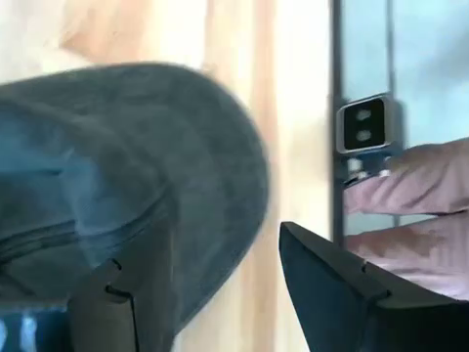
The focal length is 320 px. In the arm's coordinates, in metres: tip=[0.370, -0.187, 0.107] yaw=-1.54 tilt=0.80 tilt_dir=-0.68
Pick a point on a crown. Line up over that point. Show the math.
Crown: at (3, 215)
Where the gripper would land: (130, 240)
Gap right in the picture ≈ -0.067 m
Gap up in the picture ≈ 0.009 m
Picture right, in the arm's axes = (cos(yaw), sin(yaw)) = (cos(-1.54), sin(-1.54)) = (0.031, -1.000)
Picture up, in the arm's axes = (-sin(yaw), cos(yaw)) = (1.000, 0.031)
Move = gap right · picture right + gap up · picture up = -0.067 · (0.031, -1.000) + 0.009 · (1.000, 0.031) = (0.007, 0.067) m
Goal = tip + move = (0.370, -0.187) + (0.007, 0.067) = (0.377, -0.120) m
Distance to move = √(0.007² + 0.067²) = 0.067 m
Already lined up (within 0.02 m)? 0.067 ≥ 0.02, so no
